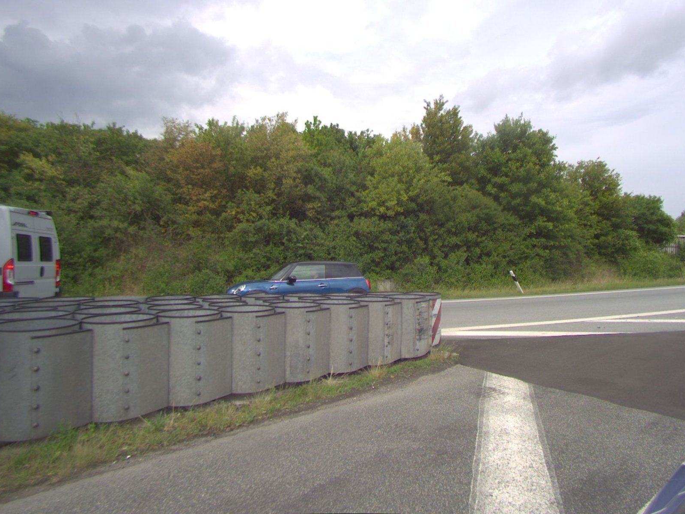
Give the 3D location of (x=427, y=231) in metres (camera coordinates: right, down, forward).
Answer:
(4.09, -1.20, 20.41)

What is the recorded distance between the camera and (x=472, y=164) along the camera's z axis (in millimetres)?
23800

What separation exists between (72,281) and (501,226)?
1921 centimetres

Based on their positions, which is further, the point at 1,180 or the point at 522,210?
the point at 522,210

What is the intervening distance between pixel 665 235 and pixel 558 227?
41.3 feet

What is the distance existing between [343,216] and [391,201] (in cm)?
248

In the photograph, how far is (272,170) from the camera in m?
19.6

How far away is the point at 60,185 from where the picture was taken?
18.9 m

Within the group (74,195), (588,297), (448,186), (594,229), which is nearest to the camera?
(588,297)

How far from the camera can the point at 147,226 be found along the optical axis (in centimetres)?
1842

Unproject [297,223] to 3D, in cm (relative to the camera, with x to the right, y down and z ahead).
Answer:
(-214, -152, 2029)

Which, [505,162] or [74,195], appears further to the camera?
[505,162]

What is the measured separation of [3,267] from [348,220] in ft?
45.3

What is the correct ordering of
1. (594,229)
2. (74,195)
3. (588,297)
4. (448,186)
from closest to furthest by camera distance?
1. (588,297)
2. (74,195)
3. (448,186)
4. (594,229)

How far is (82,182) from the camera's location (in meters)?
19.8

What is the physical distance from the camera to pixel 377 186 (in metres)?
21.8

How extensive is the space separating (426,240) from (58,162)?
1780 centimetres

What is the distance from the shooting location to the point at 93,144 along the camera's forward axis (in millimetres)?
19815

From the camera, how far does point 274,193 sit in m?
19.6

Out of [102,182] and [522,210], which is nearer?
[102,182]

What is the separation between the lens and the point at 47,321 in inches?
150

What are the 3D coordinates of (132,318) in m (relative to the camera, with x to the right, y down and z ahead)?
(-2.03, 0.57, 4.17)

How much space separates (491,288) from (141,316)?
627 inches
